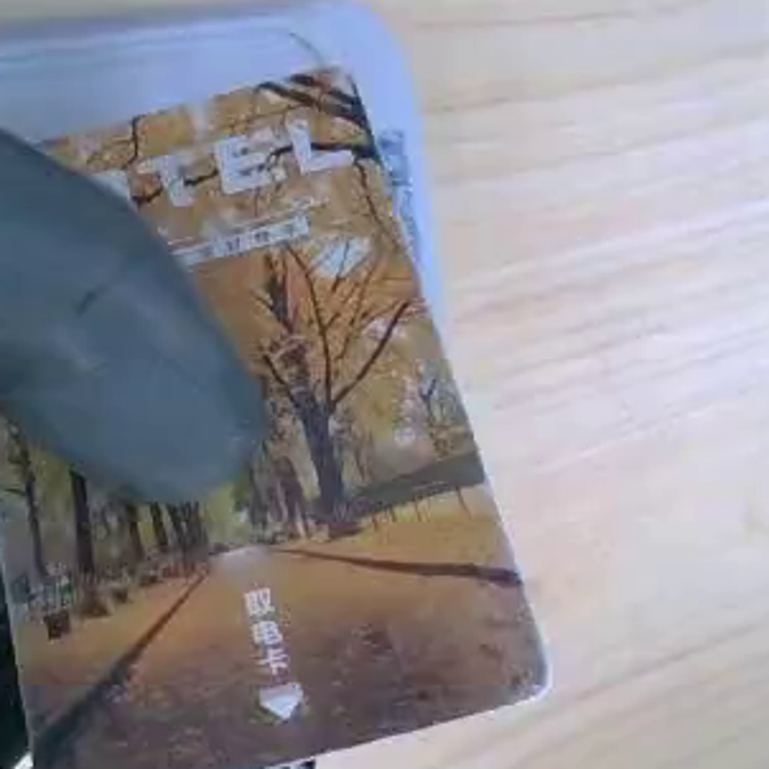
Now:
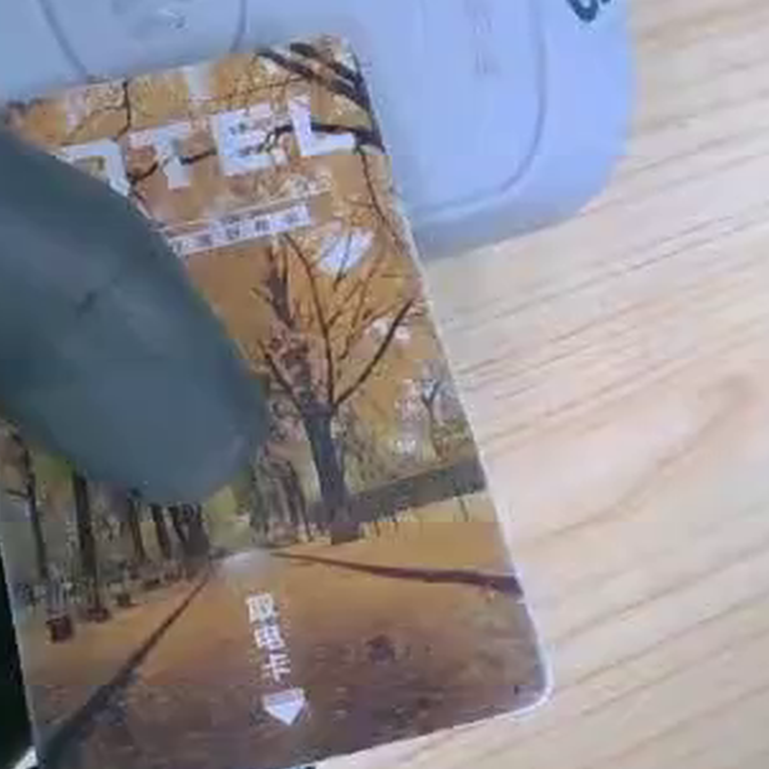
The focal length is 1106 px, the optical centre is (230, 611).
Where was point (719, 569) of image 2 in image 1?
[510, 735]
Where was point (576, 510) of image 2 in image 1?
hidden
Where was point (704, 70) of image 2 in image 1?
[496, 353]
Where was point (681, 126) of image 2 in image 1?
[479, 395]
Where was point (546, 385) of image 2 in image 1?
hidden
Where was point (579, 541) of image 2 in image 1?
hidden
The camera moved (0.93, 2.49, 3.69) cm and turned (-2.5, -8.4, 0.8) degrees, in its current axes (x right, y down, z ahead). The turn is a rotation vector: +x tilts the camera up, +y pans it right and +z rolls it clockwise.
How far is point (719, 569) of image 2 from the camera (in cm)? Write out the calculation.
In image 1: (510, 735)
Lens distortion: small
Corrected for the turn = (510, 735) rotated by (2.5, 8.4, -0.8) degrees = (691, 686)
Parallax in y = 686 - 569 = 117 px
Pixels from centre = 686 - 611 = 75 px
Depth = (focal length × move down - pixels from centre × move ahead) / parallax = (1106 × 2.49 - 75 × 3.69) / 117 = (2753.94 - 276.75) / 117 = 2477.19 / 117 = 21.2 cm
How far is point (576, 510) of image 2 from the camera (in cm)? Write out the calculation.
In image 1: hidden, so can't triangulate
Estimated depth ≈ 19.8 cm
